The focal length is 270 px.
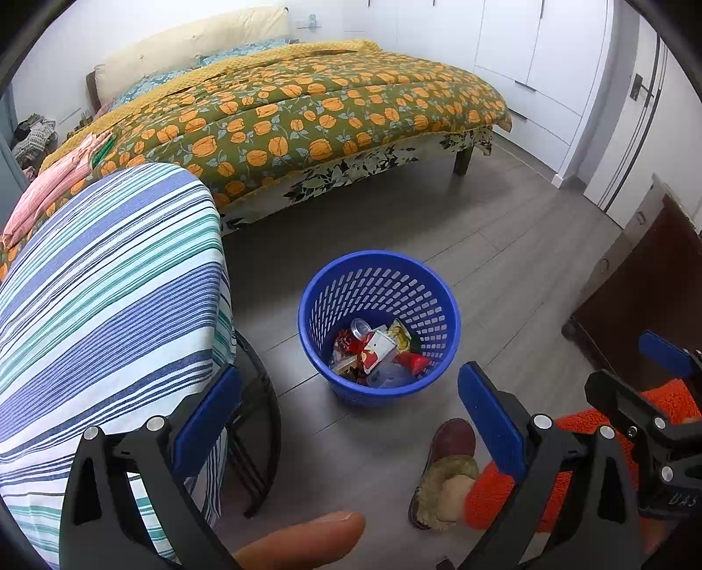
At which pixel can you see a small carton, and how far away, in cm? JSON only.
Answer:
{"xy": [380, 349], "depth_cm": 51.8}

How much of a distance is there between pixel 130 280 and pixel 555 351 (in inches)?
37.44

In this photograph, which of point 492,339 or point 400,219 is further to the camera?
point 400,219

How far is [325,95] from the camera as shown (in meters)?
0.501

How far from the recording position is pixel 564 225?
0.977 meters

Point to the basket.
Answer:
(380, 325)

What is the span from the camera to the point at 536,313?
2.315ft

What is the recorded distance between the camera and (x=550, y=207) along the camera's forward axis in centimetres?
104.8

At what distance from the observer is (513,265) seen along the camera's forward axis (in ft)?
2.663

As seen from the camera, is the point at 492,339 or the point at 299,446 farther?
the point at 492,339

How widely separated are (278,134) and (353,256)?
0.977 ft

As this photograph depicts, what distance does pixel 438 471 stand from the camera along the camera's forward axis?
38.5 centimetres

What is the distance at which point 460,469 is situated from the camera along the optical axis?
37.5cm

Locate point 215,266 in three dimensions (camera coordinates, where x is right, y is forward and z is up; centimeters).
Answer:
(-10.4, 18.8, 2.1)

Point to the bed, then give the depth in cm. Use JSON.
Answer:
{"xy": [307, 119], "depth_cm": 48.1}

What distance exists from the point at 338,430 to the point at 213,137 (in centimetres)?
66.3

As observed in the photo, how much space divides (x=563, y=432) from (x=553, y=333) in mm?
842

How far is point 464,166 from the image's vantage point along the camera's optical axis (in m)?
1.063

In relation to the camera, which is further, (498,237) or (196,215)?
(498,237)

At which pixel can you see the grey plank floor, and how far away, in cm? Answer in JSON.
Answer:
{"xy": [505, 246], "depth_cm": 85.9}

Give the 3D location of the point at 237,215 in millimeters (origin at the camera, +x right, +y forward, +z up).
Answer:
(-283, 612, 198)
